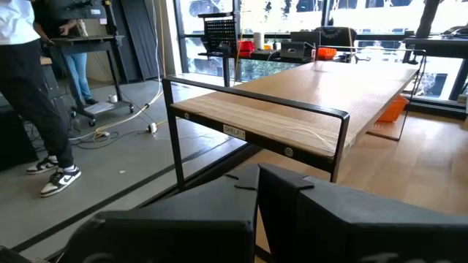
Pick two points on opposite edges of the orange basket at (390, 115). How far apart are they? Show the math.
Actual span ~ 6.9 cm
Edge pixels: (385, 121), (404, 98)
Span in the image = sqrt((404 - 385)**2 + (121 - 98)**2) = 30 px
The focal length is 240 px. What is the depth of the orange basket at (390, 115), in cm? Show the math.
Depth = focal length * actual span / span in the image = 240 * 6.9 / 30 = 55.2 cm
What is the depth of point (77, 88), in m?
3.04
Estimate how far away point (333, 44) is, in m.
2.41
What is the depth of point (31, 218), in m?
1.56
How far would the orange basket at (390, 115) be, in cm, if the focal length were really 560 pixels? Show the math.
Depth = focal length * actual span / span in the image = 560 * 6.9 / 30 = 128.8 cm
